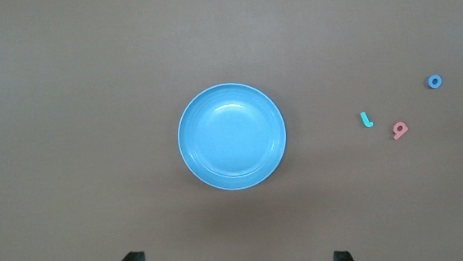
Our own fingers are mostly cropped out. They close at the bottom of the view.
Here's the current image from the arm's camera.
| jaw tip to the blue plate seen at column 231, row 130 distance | 17 inches |
